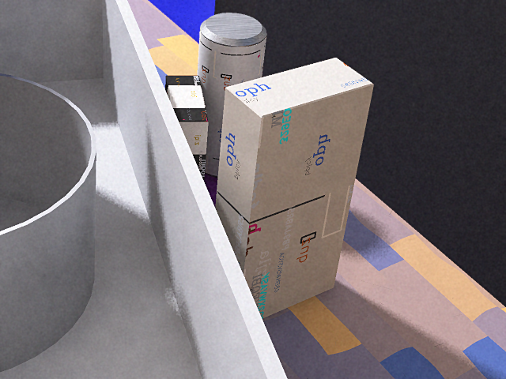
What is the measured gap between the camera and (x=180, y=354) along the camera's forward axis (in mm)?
605

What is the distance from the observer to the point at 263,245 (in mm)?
594

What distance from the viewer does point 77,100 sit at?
84.9cm

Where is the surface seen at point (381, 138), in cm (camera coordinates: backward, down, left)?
(-117.9, -6.7, -16.9)

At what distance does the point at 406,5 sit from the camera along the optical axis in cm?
107.0

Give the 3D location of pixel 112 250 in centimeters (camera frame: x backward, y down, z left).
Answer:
(-68.3, 4.7, 10.7)

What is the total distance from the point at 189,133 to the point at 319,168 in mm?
134

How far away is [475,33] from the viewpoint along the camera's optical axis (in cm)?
99.0

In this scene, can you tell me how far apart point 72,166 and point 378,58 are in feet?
1.92

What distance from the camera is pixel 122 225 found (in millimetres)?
708

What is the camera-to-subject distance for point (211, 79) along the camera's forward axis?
2.345 ft

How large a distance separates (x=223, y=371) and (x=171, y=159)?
0.506ft

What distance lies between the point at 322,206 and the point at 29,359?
8.63 inches

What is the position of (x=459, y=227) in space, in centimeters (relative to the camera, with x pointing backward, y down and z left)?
(-109.8, 4.6, -25.3)

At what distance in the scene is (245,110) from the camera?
1.763 ft

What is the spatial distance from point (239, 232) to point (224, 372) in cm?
10.0

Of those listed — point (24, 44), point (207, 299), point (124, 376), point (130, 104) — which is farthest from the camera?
point (24, 44)

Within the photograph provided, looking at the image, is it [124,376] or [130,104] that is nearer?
[124,376]

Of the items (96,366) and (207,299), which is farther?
(96,366)

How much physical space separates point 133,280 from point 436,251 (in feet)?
0.80

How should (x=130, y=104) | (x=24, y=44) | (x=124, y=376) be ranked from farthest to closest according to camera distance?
(x=24, y=44) > (x=130, y=104) > (x=124, y=376)

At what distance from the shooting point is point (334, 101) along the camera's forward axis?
0.56 metres
